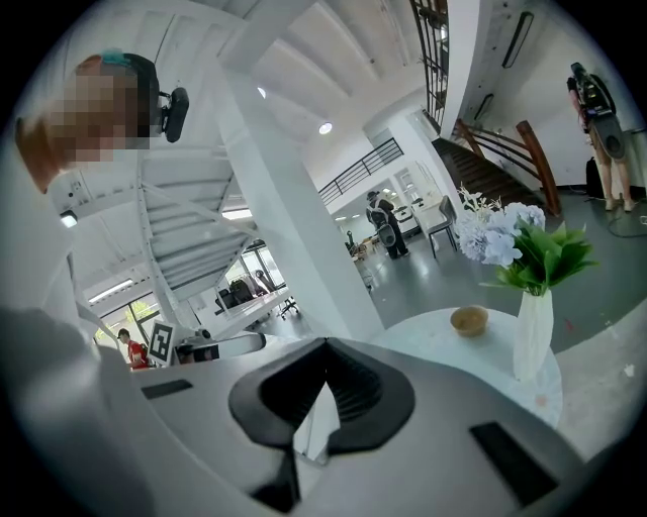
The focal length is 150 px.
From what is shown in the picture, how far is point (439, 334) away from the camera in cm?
39.6

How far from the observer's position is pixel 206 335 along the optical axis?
0.684ft

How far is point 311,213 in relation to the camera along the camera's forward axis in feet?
1.94

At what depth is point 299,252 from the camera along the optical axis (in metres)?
0.54

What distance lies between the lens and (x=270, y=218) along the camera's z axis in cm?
56.4

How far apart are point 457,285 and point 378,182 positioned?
15.315 ft

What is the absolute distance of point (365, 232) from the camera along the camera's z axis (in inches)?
202.26

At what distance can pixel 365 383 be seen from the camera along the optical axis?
64mm

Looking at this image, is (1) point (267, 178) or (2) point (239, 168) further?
(2) point (239, 168)

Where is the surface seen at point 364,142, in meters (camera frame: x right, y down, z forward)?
(1.430, -4.307, 4.673)

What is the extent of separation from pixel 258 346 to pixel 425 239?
3992mm

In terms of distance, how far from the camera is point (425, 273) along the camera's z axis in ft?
6.22

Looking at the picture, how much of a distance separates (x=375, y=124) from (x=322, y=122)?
1912 millimetres

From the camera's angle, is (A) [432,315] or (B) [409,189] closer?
(A) [432,315]

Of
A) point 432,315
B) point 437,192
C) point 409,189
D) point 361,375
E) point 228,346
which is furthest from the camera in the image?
point 409,189

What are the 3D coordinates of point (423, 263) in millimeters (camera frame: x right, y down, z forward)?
(1571, 41, 2209)

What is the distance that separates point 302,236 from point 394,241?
276.4cm

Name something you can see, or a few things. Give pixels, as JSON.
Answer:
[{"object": "bowl", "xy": [469, 321]}]
